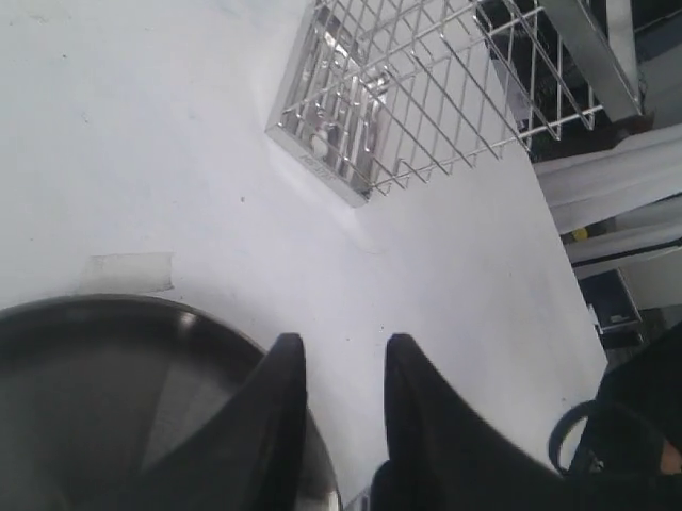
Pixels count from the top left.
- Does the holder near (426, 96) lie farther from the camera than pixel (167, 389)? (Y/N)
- Y
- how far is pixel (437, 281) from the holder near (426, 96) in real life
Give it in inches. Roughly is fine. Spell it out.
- eight inches
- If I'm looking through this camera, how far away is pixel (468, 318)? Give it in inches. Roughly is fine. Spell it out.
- nineteen inches
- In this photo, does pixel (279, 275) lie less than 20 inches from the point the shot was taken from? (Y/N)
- Y
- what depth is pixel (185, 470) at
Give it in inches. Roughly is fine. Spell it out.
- three inches
